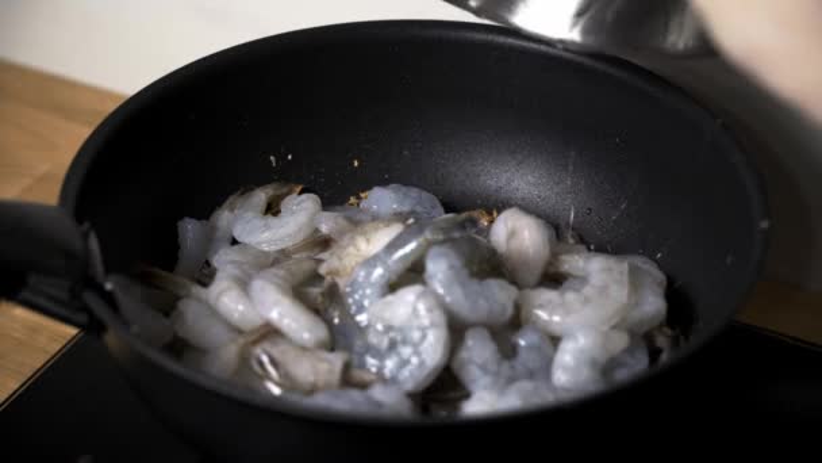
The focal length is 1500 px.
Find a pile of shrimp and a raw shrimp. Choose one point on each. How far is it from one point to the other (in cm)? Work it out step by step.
Pile of shrimp: at (398, 305), depth ≈ 55.0 cm
Raw shrimp: at (399, 260), depth ≈ 57.0 cm
Gap in the image plane ≈ 1.6 cm
Depth gap = 57.0 − 55.0 = 2.0 cm
Distance = √(gap in the image plane² + depth gap²) = √(1.6² + 2.0²) = 2.6 cm
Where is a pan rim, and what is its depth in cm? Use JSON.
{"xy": [411, 31], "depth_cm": 63.8}
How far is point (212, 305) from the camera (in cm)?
58.2
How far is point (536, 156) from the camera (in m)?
0.653
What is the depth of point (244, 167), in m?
0.658
